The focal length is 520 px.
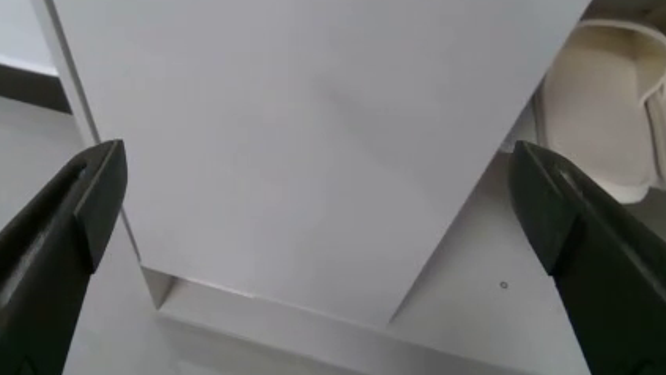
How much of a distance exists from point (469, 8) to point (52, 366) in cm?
22.7

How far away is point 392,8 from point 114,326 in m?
0.580

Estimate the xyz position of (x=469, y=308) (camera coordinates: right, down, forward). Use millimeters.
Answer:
(147, 131, 575)

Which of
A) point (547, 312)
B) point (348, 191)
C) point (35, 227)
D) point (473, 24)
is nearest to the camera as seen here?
point (35, 227)

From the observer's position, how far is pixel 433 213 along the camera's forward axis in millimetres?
374

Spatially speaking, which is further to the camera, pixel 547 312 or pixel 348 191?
pixel 547 312

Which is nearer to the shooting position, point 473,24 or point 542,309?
point 473,24

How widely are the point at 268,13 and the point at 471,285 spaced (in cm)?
42.4

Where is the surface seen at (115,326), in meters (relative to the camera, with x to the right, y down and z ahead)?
(-0.288, 0.185, 0.654)

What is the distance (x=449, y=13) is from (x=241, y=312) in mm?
508

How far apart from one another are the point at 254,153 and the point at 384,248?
13.8 centimetres

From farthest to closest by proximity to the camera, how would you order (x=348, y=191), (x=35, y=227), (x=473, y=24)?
(x=348, y=191) > (x=473, y=24) > (x=35, y=227)

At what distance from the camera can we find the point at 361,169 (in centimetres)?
35.0

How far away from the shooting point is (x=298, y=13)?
0.262 m

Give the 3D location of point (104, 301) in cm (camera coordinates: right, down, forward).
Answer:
(-31.0, 15.5, 66.8)

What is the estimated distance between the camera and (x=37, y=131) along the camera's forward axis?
79.0 centimetres

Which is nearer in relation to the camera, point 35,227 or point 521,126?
point 35,227

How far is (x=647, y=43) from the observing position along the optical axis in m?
0.434

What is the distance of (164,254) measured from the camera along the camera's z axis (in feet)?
1.661

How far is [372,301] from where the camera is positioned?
0.504 meters

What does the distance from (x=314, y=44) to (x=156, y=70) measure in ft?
0.344

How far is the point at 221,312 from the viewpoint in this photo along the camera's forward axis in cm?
65.6

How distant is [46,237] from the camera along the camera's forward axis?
89mm
